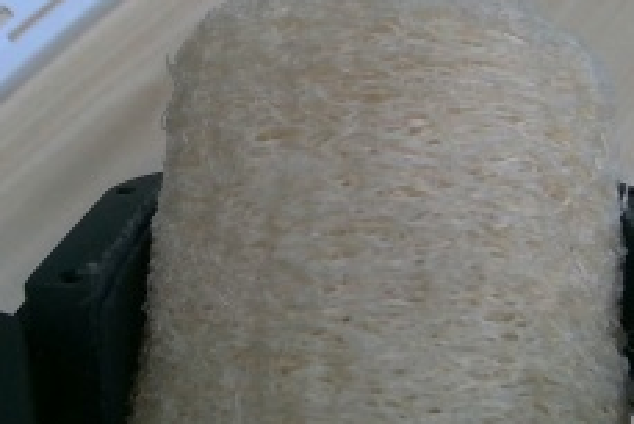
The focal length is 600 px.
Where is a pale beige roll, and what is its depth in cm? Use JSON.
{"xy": [386, 364], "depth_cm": 6.0}
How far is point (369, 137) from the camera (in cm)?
6.7
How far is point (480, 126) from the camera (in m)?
0.068
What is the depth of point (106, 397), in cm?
6.8
